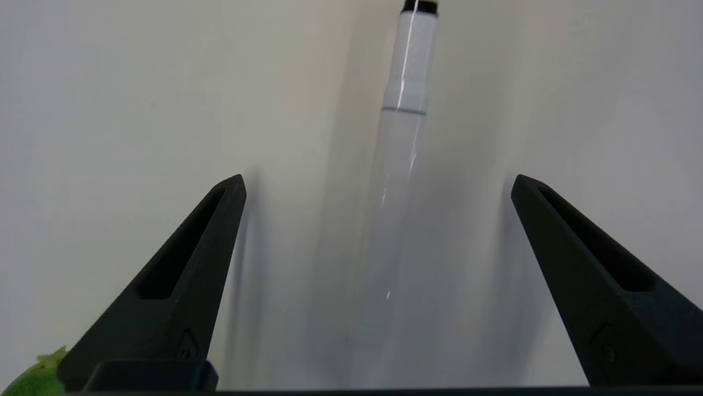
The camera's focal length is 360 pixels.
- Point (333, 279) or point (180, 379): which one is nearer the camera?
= point (180, 379)
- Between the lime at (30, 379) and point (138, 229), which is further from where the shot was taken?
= point (138, 229)
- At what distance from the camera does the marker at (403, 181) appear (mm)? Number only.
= 137
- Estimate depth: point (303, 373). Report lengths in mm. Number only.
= 153
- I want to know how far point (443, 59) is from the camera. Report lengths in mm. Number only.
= 129
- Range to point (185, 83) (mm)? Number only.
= 132
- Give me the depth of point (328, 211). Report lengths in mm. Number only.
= 140
